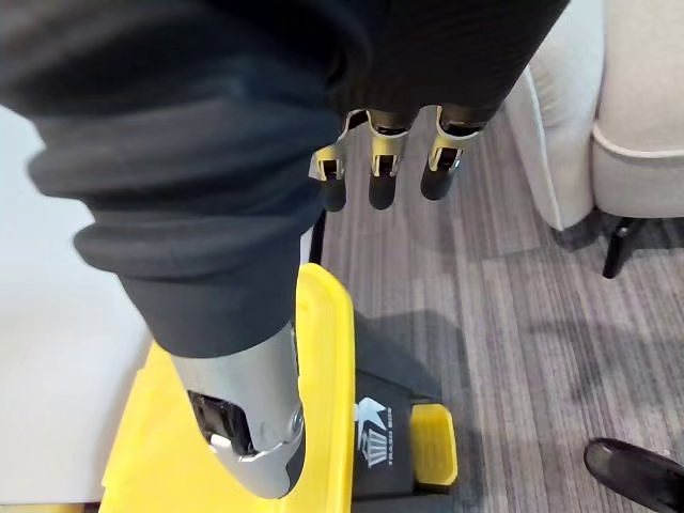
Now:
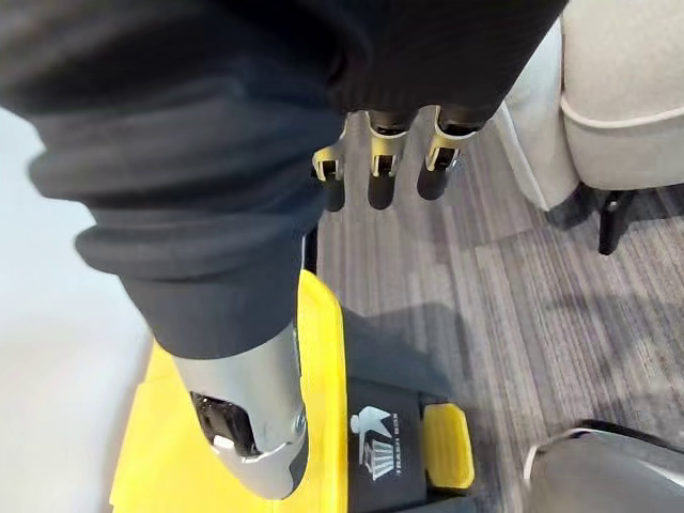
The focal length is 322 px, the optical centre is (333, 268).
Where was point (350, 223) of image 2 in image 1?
[357, 224]
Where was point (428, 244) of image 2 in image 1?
[435, 253]
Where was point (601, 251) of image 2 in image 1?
[604, 275]
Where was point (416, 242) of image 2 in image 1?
[423, 248]
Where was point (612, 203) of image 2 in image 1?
[623, 229]
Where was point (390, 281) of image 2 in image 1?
[394, 284]
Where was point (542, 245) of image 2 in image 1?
[548, 264]
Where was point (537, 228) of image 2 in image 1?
[544, 247]
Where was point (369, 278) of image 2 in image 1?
[373, 279]
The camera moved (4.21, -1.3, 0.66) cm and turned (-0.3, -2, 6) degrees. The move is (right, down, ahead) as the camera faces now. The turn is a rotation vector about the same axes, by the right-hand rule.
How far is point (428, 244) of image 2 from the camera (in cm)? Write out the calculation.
Match in image 1: (435, 253)
Lens distortion: small
Without the rotation = (435, 253) rotated by (0.3, 2, -6) degrees = (445, 240)
Disparity in x = 445 − 428 = 17 px
Pixels from centre = 445 − 333 = 112 px
Depth = (focal length × move right − pixels from centre × move ahead) ÷ disparity = (322 × 4.21 − 112 × 0.66) ÷ 17 = (1355.62 − 73.92) ÷ 17 = 1281.7 ÷ 17 = 75.4 cm
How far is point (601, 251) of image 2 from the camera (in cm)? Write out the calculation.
Match in image 1: (604, 275)
Lens distortion: small
Without the rotation = (604, 275) rotated by (0.3, 2, -6) degrees = (623, 244)
Disparity in x = 623 − 601 = 22 px
Pixels from centre = 623 − 333 = 290 px
Depth = (focal length × move right − pixels from centre × move ahead) ÷ disparity = (322 × 4.21 − 290 × 0.66) ÷ 22 = (1355.62 − 191.4) ÷ 22 = 1164.22 ÷ 22 = 52.9 cm
